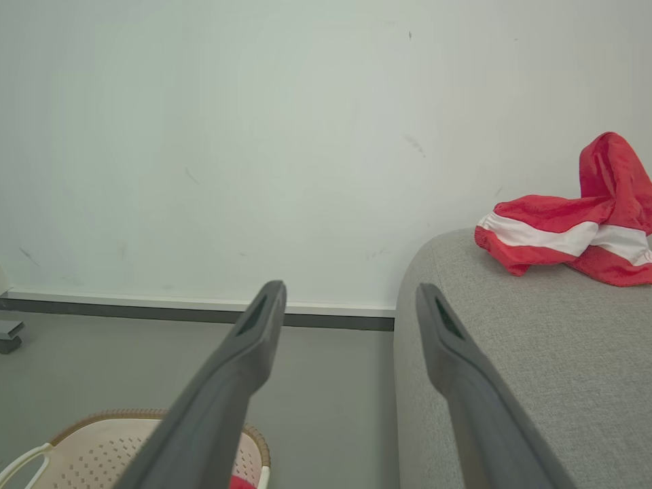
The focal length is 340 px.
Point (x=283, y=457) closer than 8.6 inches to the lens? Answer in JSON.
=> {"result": false}
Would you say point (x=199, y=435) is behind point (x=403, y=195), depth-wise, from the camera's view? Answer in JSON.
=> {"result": false}
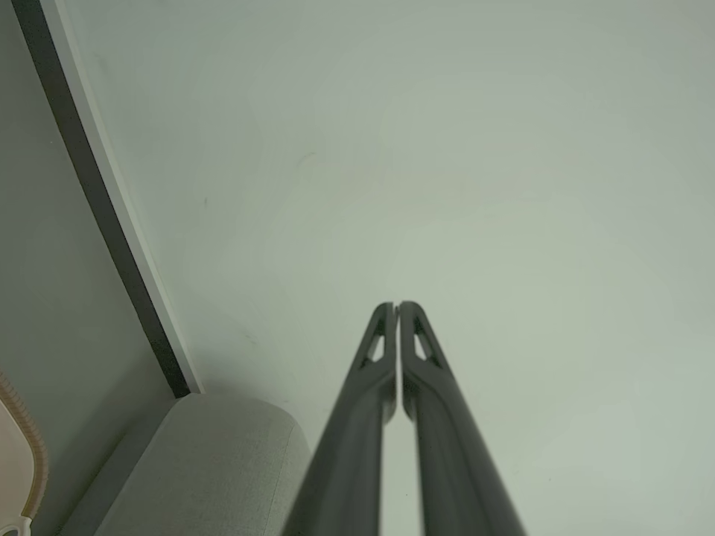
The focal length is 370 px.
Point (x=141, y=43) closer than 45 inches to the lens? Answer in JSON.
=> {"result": true}
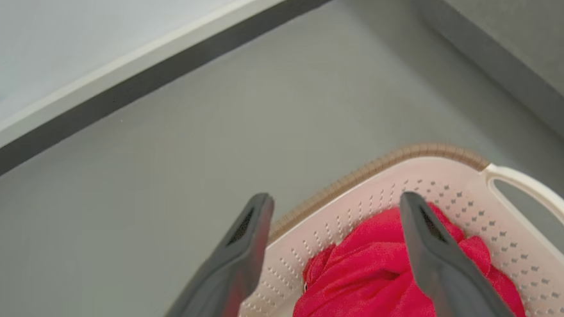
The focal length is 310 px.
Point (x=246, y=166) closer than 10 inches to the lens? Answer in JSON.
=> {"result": false}
